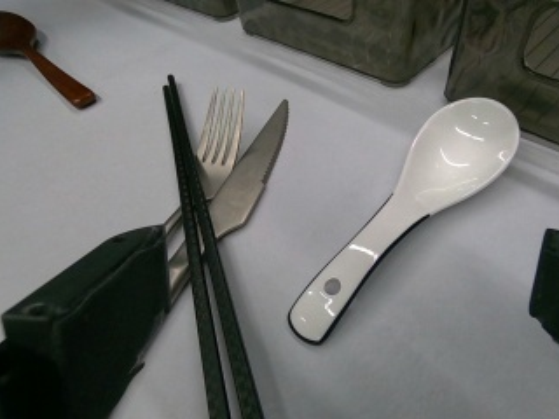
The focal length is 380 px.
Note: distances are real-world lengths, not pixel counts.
(1) What's the distance between the spot at pixel column 296, row 386 and the spot at pixel column 266, row 89? Answer in a sentence.
Solution: It's about 17.9 centimetres.
(2) Estimate the real-world distance between the spot at pixel column 393, row 267 and the spot at pixel column 493, row 248. Tell me briefly.
Solution: Best guess: 4.1 centimetres.
(3) Measure how far the spot at pixel column 193, row 18 and the spot at pixel column 413, row 142 are from each other. Answer in a sentence.
Solution: That's roughly 24.9 centimetres.
(4) From this vantage point, how far off is the spot at pixel column 413, row 142? Answer in a sentence.
Solution: I'd say 17.2 centimetres.
(5) Quick one: depth of the spot at pixel column 393, row 267? Tell me briefly.
Solution: Around 14.6 centimetres.
(6) How much further from the lens than the spot at pixel column 250, row 222 is the spot at pixel column 266, row 89? Answer in a sentence.
Solution: It's 6.9 centimetres deeper.
(7) Range to the spot at pixel column 296, row 386? Answer in a sentence.
Solution: I'd estimate 12.5 centimetres.
(8) Please tell me the depth of the spot at pixel column 193, row 18 as seen from the camera. Tell me briefly.
Solution: Estimated at 33.3 centimetres.
